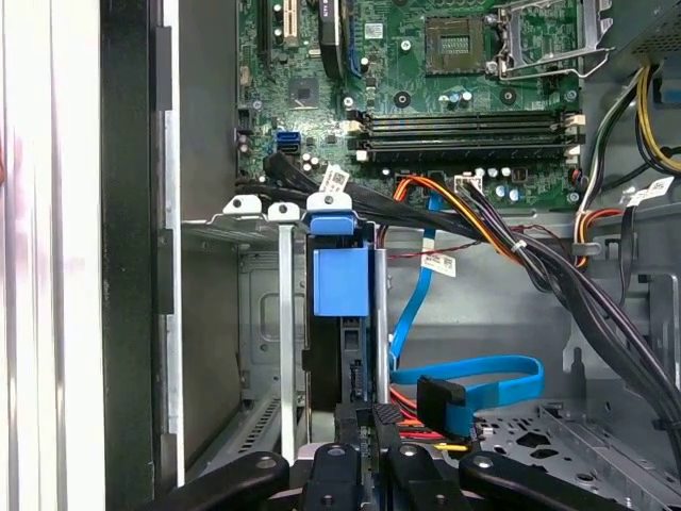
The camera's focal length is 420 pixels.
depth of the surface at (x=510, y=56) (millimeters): 296
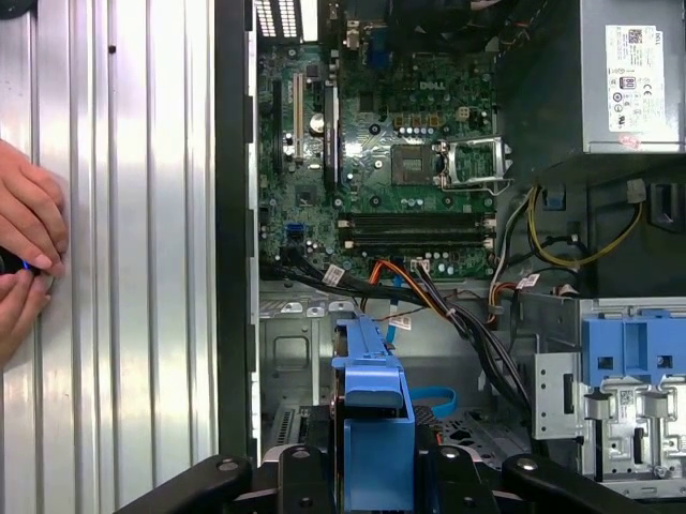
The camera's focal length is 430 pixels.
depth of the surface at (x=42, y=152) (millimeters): 444
